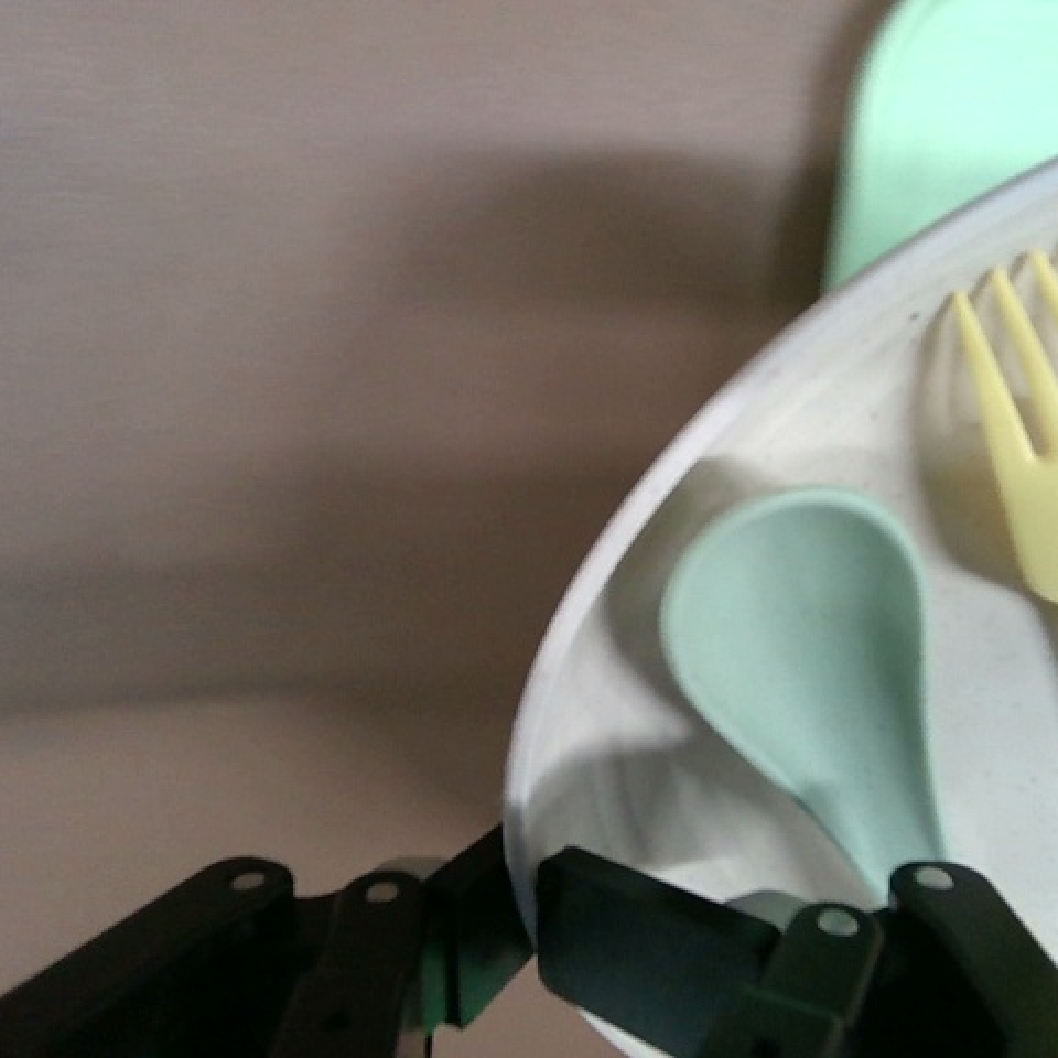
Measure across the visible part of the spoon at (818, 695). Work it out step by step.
Real span ≈ 3.8 cm
Edge pixels: (750, 763), (920, 596)
Span in pixels = sqrt((920 - 750)^2 + (763 - 596)^2) = 238 px
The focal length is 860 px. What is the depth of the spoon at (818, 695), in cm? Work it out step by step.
Depth = focal length * real span / span in pixels = 860 * 3.8 / 238 = 13.7 cm
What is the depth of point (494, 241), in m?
0.187
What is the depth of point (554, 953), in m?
0.106
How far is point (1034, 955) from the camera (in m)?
0.091
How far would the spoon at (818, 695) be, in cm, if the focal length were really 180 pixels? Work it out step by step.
Depth = focal length * real span / span in pixels = 180 * 3.8 / 238 = 2.9 cm
